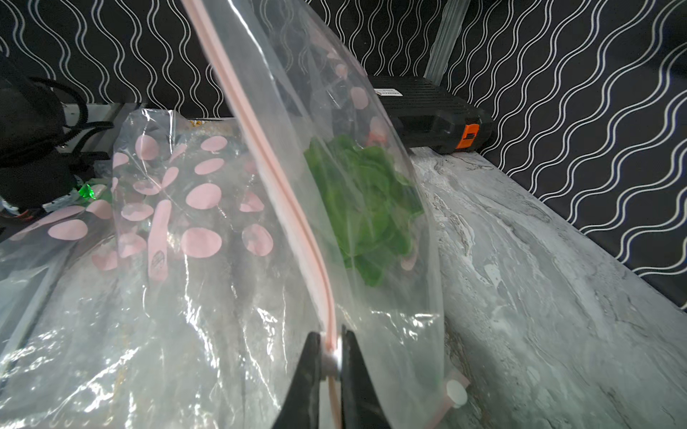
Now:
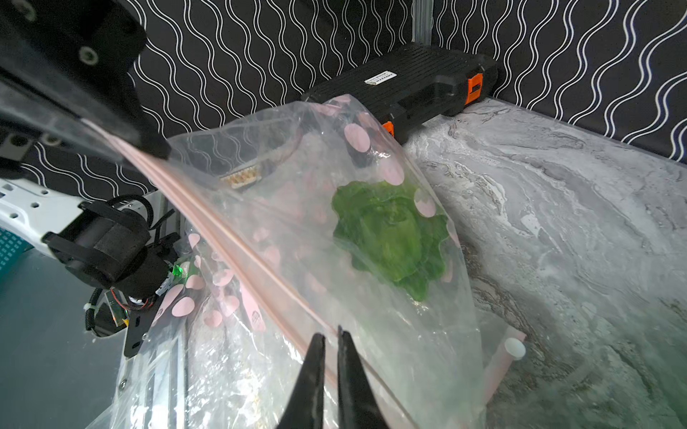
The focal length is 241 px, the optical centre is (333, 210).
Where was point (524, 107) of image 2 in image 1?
[504, 173]
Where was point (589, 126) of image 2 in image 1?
[555, 208]
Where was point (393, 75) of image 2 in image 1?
[399, 94]
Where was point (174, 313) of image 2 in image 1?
[51, 232]
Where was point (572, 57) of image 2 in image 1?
[557, 141]
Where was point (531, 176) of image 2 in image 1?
[500, 231]
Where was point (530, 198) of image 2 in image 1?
[496, 250]
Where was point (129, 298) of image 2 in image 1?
[2, 201]
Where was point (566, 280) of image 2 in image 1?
[516, 339]
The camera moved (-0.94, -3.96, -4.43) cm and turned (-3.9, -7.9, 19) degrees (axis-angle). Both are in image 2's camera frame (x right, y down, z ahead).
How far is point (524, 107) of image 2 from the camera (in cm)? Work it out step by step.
Same point in image 1: (504, 173)
Lens distortion: small, but non-square pixels can throw off triangulation
Depth by eye ≈ 52.4 cm
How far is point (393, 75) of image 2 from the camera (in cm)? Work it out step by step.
Same point in image 1: (399, 94)
Lens distortion: small, but non-square pixels can throw off triangulation
Depth by eye ≈ 55.3 cm
